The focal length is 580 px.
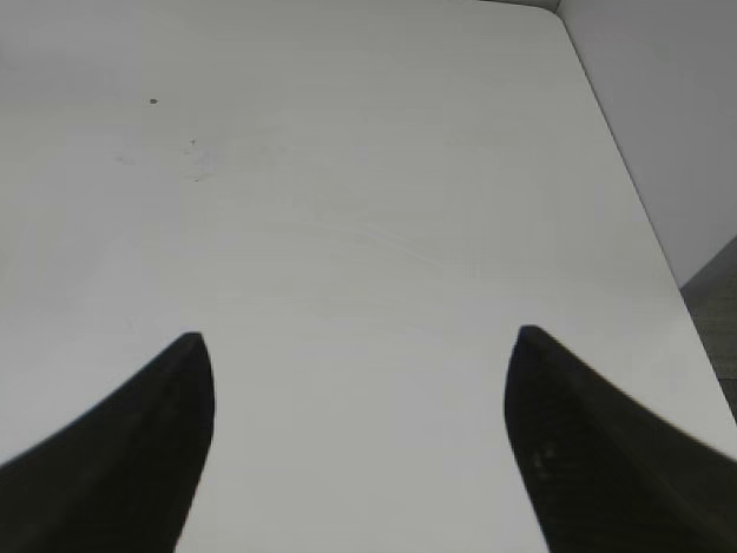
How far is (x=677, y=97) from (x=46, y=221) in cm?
45.9

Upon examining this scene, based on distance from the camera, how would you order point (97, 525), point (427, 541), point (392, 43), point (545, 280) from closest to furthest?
point (97, 525) → point (427, 541) → point (545, 280) → point (392, 43)

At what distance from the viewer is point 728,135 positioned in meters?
0.386

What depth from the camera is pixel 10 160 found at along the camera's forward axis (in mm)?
407

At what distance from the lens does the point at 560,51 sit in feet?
1.903

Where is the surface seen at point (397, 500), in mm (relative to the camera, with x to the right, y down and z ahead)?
(16, 119, 315)

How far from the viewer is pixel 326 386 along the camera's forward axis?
1.133 ft

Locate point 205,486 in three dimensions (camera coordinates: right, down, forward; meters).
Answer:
(-0.084, 0.108, 0.305)

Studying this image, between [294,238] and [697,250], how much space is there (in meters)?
0.285

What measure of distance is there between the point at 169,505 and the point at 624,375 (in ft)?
1.130

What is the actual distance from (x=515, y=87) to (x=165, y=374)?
50.9cm

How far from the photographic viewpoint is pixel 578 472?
9.1 centimetres

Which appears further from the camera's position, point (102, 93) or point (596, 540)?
point (102, 93)

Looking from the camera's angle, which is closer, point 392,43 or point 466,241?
point 466,241

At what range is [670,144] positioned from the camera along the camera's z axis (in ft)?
1.453

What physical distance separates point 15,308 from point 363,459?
0.222 m

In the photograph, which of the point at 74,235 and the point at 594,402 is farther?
the point at 74,235

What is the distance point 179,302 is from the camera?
364mm

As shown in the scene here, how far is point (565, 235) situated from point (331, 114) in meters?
0.212

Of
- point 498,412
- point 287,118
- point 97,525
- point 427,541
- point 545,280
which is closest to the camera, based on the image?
point 97,525

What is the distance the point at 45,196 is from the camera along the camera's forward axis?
1.294 ft

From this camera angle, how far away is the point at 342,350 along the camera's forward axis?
0.360 metres

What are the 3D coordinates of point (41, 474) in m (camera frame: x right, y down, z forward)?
(-0.040, 0.024, 0.072)
